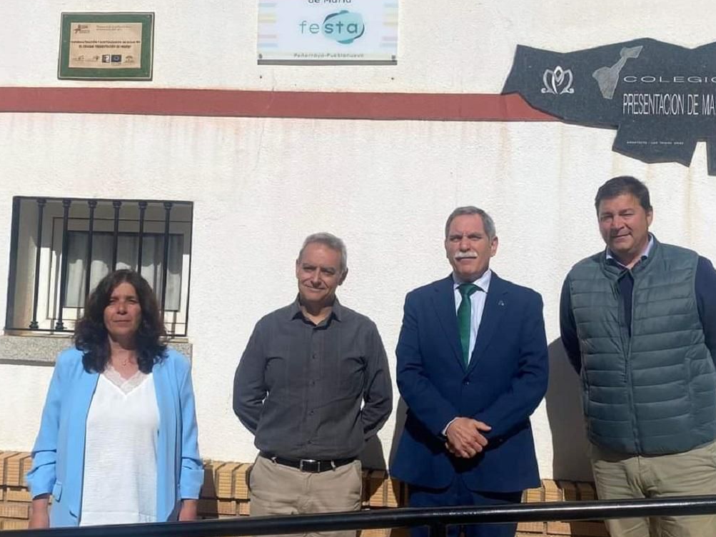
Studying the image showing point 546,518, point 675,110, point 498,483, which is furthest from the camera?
point 675,110

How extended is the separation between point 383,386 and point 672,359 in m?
1.15

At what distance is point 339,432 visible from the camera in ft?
10.8

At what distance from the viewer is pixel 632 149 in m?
3.89

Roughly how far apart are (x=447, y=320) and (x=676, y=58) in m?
1.78

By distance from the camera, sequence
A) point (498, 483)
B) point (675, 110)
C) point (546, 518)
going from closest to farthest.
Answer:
point (546, 518) → point (498, 483) → point (675, 110)

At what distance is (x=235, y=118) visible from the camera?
4.15 m

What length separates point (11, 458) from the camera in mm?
4058

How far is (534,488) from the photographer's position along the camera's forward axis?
10.8 ft

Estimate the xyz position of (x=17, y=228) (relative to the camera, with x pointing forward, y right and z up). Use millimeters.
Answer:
(4307, -1769, 206)

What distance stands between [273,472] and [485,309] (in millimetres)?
1077

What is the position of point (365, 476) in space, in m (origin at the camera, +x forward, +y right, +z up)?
(3.85, 0.04, -0.98)

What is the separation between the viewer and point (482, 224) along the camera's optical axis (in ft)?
10.8

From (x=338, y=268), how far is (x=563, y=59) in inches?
62.6

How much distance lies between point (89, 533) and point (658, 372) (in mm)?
2136

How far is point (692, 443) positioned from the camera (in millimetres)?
3141

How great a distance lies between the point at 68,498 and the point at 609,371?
6.72 feet

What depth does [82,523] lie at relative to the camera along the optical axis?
2.81 m

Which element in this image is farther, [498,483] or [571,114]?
[571,114]

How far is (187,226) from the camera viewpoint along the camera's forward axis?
430 centimetres

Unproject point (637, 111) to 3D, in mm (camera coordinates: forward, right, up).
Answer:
(3900, 1339, 749)

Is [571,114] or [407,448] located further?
[571,114]

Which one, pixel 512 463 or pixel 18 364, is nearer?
pixel 512 463
